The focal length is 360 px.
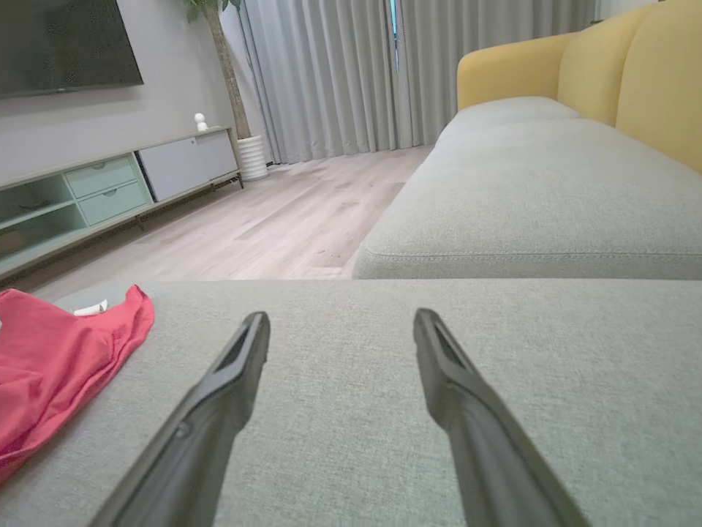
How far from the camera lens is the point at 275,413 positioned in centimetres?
21.3

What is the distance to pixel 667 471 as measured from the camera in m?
0.150

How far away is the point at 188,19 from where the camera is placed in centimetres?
291.8

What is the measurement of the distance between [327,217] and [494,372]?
1.721 metres

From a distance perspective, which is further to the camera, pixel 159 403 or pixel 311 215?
pixel 311 215

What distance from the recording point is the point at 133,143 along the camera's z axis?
2429 mm

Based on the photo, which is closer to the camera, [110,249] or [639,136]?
[639,136]

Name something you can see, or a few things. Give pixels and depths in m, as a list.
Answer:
- low cabinet [50, 204]: 1.772 m

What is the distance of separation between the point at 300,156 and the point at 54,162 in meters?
2.325

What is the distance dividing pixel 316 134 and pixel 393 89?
33.96 inches

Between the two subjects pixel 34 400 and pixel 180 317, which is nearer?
pixel 34 400

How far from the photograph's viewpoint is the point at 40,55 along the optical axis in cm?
183.4

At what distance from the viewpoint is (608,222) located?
1.549 ft

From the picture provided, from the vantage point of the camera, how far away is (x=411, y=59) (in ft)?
10.650

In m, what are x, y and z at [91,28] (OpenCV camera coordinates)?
(-1.531, -1.385, 2.105)

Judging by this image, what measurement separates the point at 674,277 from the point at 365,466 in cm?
44.7

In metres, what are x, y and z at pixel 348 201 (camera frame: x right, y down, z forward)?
(-0.018, -0.356, 2.128)

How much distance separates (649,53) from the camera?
3.285 ft
